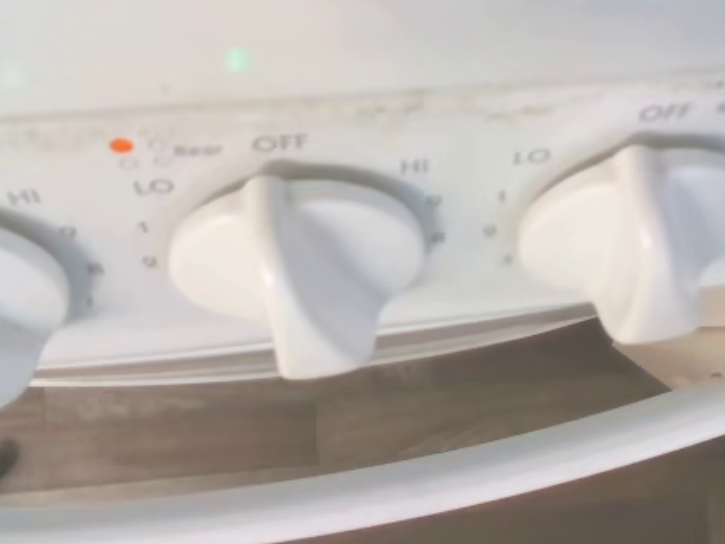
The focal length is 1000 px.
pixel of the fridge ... not in this picture
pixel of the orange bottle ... not visible
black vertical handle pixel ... black vertical handle not visible
